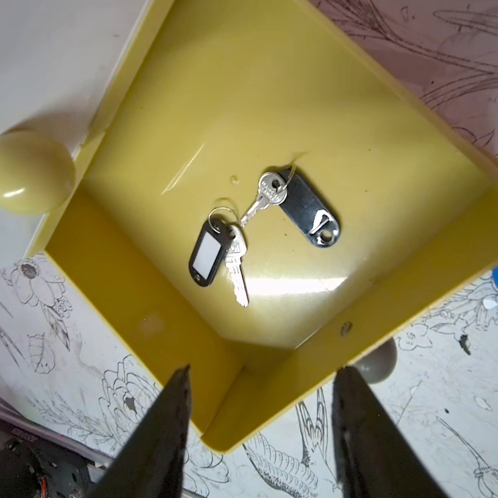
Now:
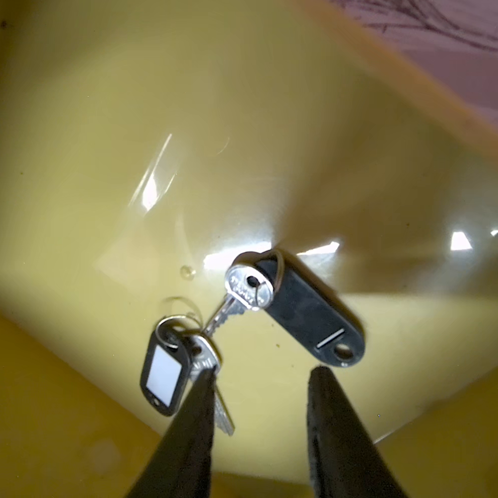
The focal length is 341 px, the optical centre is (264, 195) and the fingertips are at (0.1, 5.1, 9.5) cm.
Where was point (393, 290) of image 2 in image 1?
[359, 193]
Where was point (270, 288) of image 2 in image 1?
[286, 188]
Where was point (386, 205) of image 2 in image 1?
[358, 137]
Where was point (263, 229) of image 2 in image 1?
[284, 151]
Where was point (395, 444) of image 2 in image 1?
[353, 311]
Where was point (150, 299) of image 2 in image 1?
[206, 199]
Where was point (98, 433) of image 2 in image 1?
[150, 308]
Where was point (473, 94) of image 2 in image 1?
[409, 76]
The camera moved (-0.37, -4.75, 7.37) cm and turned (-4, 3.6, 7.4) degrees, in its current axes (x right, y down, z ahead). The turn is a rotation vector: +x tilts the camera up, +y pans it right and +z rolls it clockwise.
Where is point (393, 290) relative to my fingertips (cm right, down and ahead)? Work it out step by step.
In image 1: (359, 193)
Lens distortion: small
With the camera's turn undone = (359, 193) rotated by (4, -3.6, -7.4) degrees = (334, 159)
Parallax in y = 159 - 290 = -131 px
Pixels from centre = 159 - 195 = -36 px
Depth = (focal length * move down - pixels from centre * move ahead) / parallax = (341 * (-4.75) - (-36) * 7.37) / (-131) = (-1619.75 - (-265.32)) / (-131) = -1354.43 / (-131) = 10.3 cm
Right of the camera ~ 3.9 cm
Down from the camera ~ 2.7 cm
From the fingertips = (right, down, depth) - fingertips = (3.9, 2.7, 10.3) - (0.1, 5.1, 9.5) = (3.8, -2.4, 0.8) cm
Would the fingertips close on that exact spot? no
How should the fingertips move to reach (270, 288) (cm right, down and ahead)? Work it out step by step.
In image 1: (286, 188)
Lens distortion: small
With the camera's turn undone = (286, 188) rotated by (4, -3.6, -7.4) degrees = (262, 163)
Parallax in y = 163 - 288 = -125 px
Pixels from centre = 163 - 195 = -32 px
Depth = (focal length * move down - pixels from centre * move ahead) / parallax = (341 * (-4.75) - (-32) * 7.37) / (-125) = (-1619.75 - (-235.84)) / (-125) = -1383.91 / (-125) = 11.1 cm
Right of the camera ~ 0.2 cm
Down from the camera ~ 2.8 cm
From the fingertips = (right, down, depth) - fingertips = (0.2, 2.8, 11.1) - (0.1, 5.1, 9.5) = (0.1, -2.3, 1.6) cm
Would the fingertips close on that exact spot? no
